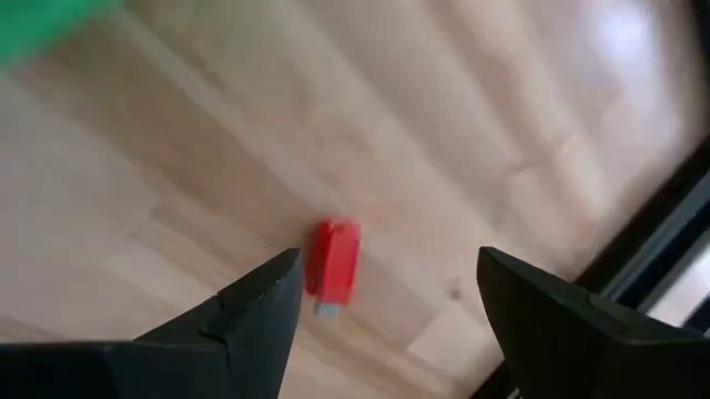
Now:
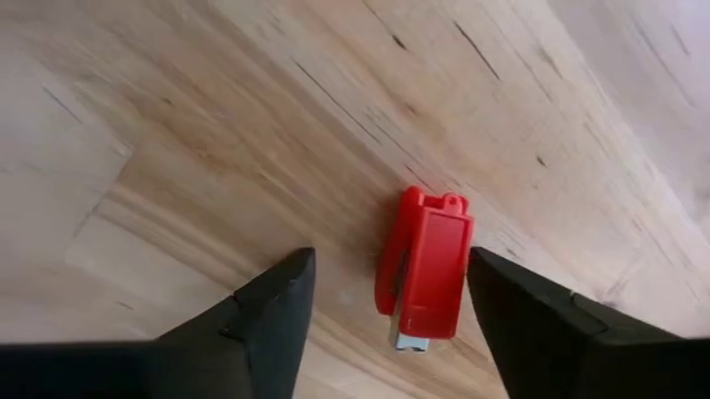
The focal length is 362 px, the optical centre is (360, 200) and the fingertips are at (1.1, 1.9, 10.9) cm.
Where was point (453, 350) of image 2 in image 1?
[349, 317]
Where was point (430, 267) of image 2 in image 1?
[337, 264]
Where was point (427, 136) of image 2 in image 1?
[334, 190]
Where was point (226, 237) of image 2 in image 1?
[215, 252]
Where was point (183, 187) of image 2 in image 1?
[190, 220]
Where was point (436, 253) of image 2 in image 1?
[340, 256]
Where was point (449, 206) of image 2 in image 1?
[347, 230]
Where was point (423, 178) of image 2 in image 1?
[332, 214]
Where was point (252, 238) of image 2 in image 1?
[231, 253]
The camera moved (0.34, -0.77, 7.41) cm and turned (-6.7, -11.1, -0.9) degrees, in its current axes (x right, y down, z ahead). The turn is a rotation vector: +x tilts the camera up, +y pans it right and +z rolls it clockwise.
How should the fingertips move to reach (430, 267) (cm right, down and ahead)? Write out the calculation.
Same point in image 1: (337, 264)
Lens distortion: small
Corrected for the turn = (337, 264) rotated by (6.7, 11.1, 0.9) degrees = (407, 221)
Parallax in y = 221 − 267 = -46 px
Pixels from centre = 221 − 200 = 21 px
Depth = (focal length × move down − pixels from centre × move ahead) ÷ parallax = (362 × (-0.77) − 21 × 7.41) ÷ (-46) = (-278.74 − 155.61) ÷ (-46) = -434.35 ÷ (-46) = 9.4 cm
Right of the camera = (x − centre x) × depth ÷ focal length = (430 − 360) × 9.4 ÷ 362 = 1.8 cm
Down from the camera = (y − centre y) × depth ÷ focal length = (267 − 200) × 9.4 ÷ 362 = 1.7 cm
From the fingertips = (right, down, depth) − fingertips = (1.8, 1.7, 9.4) − (1.1, 1.9, 10.9) = (0.7, -0.2, -1.5) cm
Would closing now pinch that exact spot? yes
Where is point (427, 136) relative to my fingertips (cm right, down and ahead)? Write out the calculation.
Same point in image 1: (334, 190)
Lens distortion: small
Corrected for the turn = (334, 190) rotated by (6.7, 11.1, 0.9) degrees = (405, 147)
Parallax in x = 405 − 427 = -22 px
Pixels from centre = 405 − 360 = 45 px
Depth = (focal length × move right − pixels from centre × move ahead) ÷ parallax = (362 × 0.34 − 45 × 7.41) ÷ (-22) = (123.08 − 333.45) ÷ (-22) = -210.37 ÷ (-22) = 9.6 cm
Right of the camera = (x − centre x) × depth ÷ focal length = (427 − 360) × 9.6 ÷ 362 = 1.8 cm
Down from the camera = (y − centre y) × depth ÷ focal length = (136 − 200) × 9.6 ÷ 362 = -1.7 cm
From the fingertips = (right, down, depth) − fingertips = (1.8, -1.7, 9.6) − (1.1, 1.9, 10.9) = (0.7, -3.6, -1.3) cm
Would closing now pinch that exact spot? no
